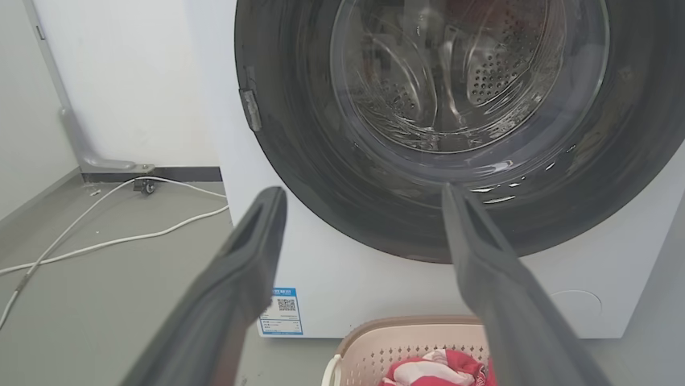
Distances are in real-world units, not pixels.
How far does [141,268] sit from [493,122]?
822 millimetres

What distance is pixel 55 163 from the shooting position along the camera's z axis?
1.148 m

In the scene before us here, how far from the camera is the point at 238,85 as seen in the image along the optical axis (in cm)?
43.1

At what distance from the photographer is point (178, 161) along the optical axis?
1226 millimetres

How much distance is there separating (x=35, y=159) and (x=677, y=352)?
1.486 m

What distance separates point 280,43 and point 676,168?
50.0cm

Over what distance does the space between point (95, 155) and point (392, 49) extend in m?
1.113

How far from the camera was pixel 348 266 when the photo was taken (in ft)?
1.931

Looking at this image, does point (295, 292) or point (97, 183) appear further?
point (97, 183)

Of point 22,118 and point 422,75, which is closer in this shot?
point 422,75

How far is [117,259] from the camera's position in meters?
0.975

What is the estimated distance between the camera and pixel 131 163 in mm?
1225

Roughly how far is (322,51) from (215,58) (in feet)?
0.389

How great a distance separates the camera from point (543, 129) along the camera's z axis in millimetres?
476

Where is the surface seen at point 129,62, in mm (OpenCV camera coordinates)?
(-565, -348, 1077)

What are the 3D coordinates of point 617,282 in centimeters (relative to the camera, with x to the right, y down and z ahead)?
(41.0, 13.5, 55.4)

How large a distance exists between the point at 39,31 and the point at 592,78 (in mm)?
1283

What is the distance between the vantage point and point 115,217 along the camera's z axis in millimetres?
1128

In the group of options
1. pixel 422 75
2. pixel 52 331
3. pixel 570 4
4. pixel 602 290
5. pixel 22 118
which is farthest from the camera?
pixel 22 118

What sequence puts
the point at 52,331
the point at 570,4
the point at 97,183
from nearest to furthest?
1. the point at 570,4
2. the point at 52,331
3. the point at 97,183

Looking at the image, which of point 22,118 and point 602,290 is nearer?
point 602,290

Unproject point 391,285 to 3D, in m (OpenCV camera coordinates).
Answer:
(0.074, 0.139, 0.599)

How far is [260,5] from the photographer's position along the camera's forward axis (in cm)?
38.3
